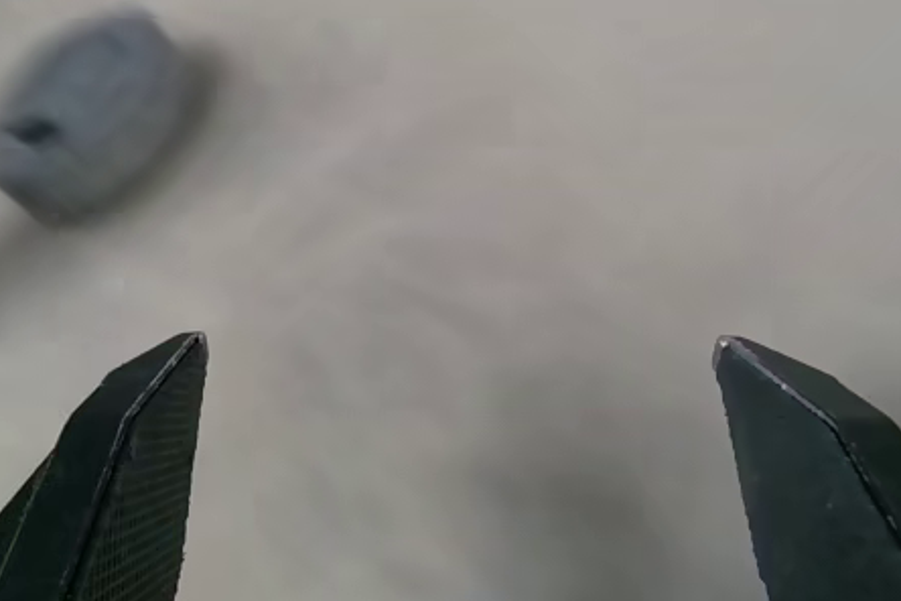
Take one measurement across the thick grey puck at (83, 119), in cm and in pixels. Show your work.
Real size: about 8.5 cm
Endpoints: (6, 192), (169, 39)
Size in the image = sqrt((169 - 6)^2 + (192 - 39)^2) = 224 px
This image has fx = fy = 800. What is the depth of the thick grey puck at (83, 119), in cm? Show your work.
Distance = focal length * real size / size in the image = 800 * 8.5 / 224 = 30.4 cm
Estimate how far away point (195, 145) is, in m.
0.290
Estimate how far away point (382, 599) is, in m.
0.147
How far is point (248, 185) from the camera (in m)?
0.259
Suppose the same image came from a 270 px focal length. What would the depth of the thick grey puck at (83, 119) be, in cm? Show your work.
Distance = focal length * real size / size in the image = 270 * 8.5 / 224 = 10.2 cm
